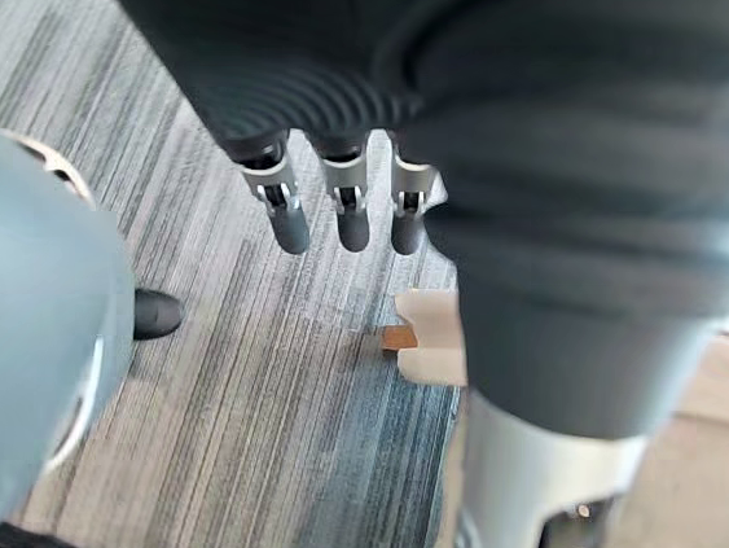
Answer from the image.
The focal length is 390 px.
[request] Determine the distance from the surface at (280, 211) to the surface at (34, 496). Reply in plain English.
[reply] About 56.5cm apart.
[request] Which has the lower depth value, the surface at (289, 477) or the surface at (519, 148)? Reply in plain English.
[reply] Going with the surface at (519, 148).
[request] Give the depth of the surface at (34, 496) relative to the camera. Reply in plain English.
[reply] Around 47.4cm.
